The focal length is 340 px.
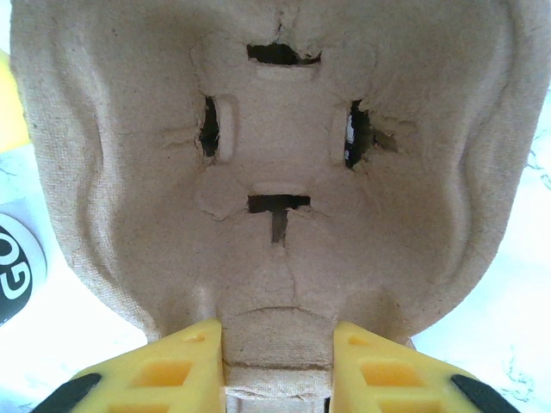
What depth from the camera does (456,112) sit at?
75 mm

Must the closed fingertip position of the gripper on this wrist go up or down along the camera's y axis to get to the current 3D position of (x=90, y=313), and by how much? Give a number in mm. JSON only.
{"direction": "down", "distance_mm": 29}

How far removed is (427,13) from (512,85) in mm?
25

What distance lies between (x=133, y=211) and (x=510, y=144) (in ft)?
0.29

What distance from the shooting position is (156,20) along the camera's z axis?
3.14 inches

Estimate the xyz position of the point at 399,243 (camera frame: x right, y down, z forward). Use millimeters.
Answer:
(35, 10, 94)

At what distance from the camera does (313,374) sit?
3.37 inches

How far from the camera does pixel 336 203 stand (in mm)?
110

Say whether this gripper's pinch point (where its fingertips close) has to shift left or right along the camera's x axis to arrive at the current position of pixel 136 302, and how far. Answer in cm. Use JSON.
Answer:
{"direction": "left", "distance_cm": 3.5}

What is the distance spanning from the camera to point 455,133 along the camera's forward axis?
7.6cm

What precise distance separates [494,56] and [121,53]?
3.15 inches

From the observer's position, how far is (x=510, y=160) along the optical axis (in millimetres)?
73

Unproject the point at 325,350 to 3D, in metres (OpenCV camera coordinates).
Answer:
(0.012, 0.034, 0.081)

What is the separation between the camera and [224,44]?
0.10m

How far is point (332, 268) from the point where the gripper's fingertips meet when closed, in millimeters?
25

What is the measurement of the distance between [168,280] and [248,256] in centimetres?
2.3

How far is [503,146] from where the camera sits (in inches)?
2.84

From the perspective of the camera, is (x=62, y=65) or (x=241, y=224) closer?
(x=62, y=65)

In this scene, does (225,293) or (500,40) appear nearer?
(500,40)

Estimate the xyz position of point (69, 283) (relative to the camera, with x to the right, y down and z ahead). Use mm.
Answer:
(-127, 46, 207)

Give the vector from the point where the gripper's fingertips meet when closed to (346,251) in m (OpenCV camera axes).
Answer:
(0.020, -0.024, 0.007)

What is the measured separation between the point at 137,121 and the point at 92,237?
3.0 cm

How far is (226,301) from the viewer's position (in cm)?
8.8

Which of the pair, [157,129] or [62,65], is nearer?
[62,65]

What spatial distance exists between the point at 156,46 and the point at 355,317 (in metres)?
0.09
